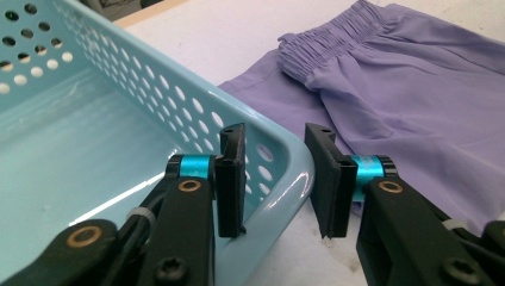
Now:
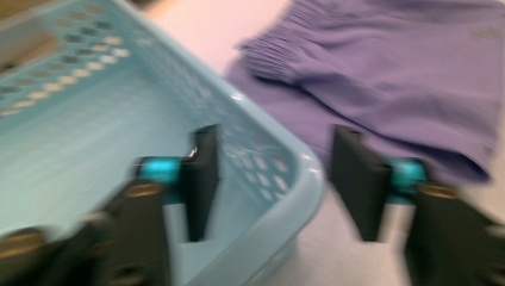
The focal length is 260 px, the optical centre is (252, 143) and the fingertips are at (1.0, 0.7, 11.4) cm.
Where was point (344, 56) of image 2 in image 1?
[377, 79]
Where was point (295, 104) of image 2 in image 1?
[306, 110]
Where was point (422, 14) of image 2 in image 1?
[488, 60]
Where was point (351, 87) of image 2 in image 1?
[361, 114]
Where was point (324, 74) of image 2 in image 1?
[340, 91]
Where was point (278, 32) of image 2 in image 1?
[322, 36]
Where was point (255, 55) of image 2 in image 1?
[288, 52]
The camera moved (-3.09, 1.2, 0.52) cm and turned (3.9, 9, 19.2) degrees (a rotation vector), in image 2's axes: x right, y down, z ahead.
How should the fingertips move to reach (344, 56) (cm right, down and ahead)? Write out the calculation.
Match in image 1: (377, 79)
Lens distortion: small
With the camera's turn undone = (377, 79) rotated by (-3.9, -9, -19.2) degrees = (306, 72)
Disparity in x = 306 - 344 = -38 px
Pixels from centre = 306 - 252 = 54 px
Depth = (focal length · move right - pixels from centre · move ahead) / disparity = (260 · (-3.09) - 54 · 0.52) / (-38) = (-803.4 - 28.08) / (-38) = -831.48 / (-38) = 21.9 cm
Right of the camera = (x - centre x) · depth / focal length = (344 - 252) · 21.9 / 260 = 7.7 cm
Down from the camera = (y - centre y) · depth / focal length = (56 - 143) · 21.9 / 260 = -7.3 cm
Offset = (right, down, depth) - fingertips = (7.7, -7.3, 21.9) - (1.0, 0.7, 11.4) = (6.7, -8.0, 10.5) cm
Between the fingers? no
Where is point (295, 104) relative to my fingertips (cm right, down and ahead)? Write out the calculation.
Match in image 1: (306, 110)
Lens distortion: small
With the camera's turn undone = (306, 110) rotated by (-3.9, -9, -19.2) degrees = (254, 119)
Disparity in x = 254 - 295 = -41 px
Pixels from centre = 254 - 252 = 2 px
Depth = (focal length · move right - pixels from centre · move ahead) / disparity = (260 · (-3.09) - 2 · 0.52) / (-41) = (-803.4 - 1.04) / (-41) = -804.44 / (-41) = 19.6 cm
Right of the camera = (x - centre x) · depth / focal length = (295 - 252) · 19.6 / 260 = 3.2 cm
Down from the camera = (y - centre y) · depth / focal length = (104 - 143) · 19.6 / 260 = -2.9 cm
Offset = (right, down, depth) - fingertips = (3.2, -2.9, 19.6) - (1.0, 0.7, 11.4) = (2.2, -3.6, 8.2) cm
Between the fingers? no
